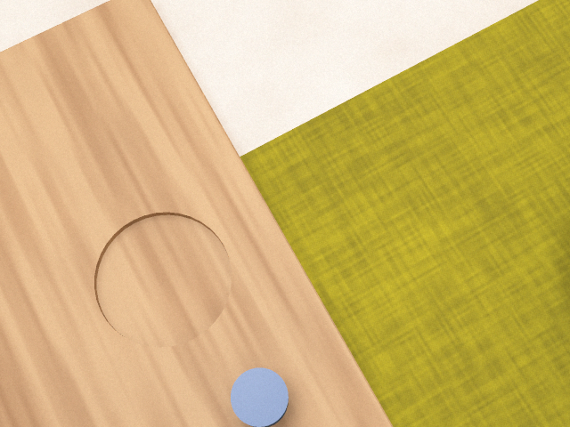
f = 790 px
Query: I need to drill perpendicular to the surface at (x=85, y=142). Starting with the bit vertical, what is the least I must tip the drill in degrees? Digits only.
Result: 0
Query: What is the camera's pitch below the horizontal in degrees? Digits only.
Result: 74
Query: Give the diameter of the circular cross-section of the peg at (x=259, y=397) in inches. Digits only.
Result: 0.6
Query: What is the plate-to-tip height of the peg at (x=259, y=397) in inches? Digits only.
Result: 0.7
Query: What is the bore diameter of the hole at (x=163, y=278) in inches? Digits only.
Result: 1.7
